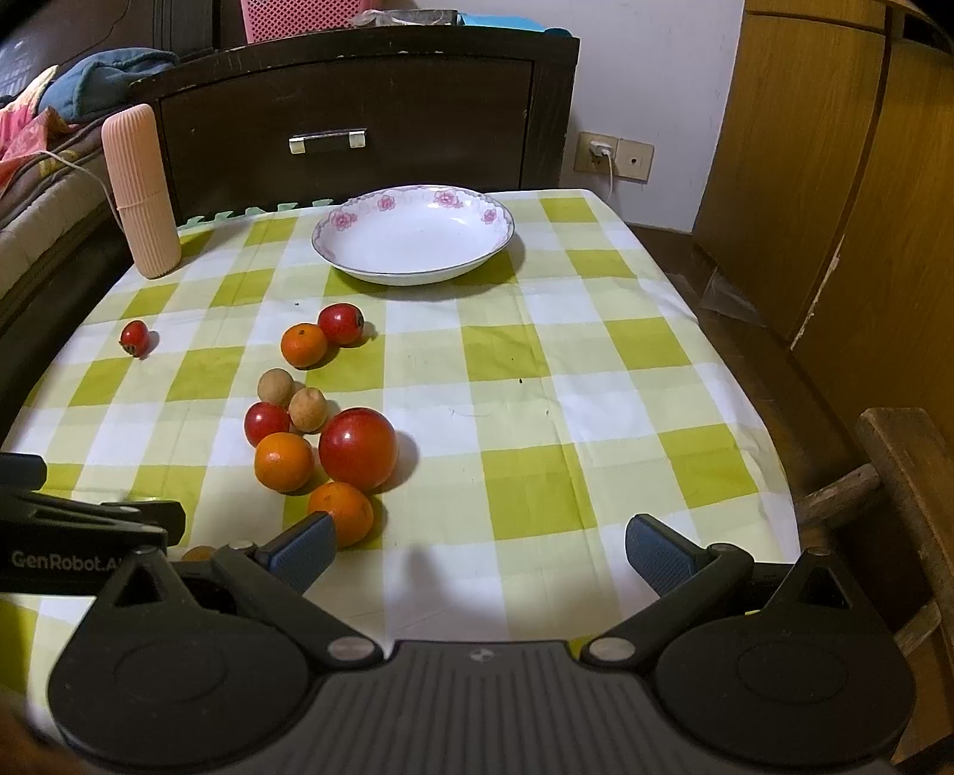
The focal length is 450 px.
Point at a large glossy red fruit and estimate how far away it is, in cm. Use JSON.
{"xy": [359, 440], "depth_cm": 21.2}
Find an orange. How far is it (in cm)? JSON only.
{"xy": [352, 512], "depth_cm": 19.9}
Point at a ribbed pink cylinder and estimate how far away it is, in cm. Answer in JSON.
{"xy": [164, 254], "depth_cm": 35.5}
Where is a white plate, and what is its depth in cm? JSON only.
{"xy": [405, 235], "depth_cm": 40.6}
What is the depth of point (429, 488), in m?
0.237
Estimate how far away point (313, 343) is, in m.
0.284
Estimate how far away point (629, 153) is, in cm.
79.5
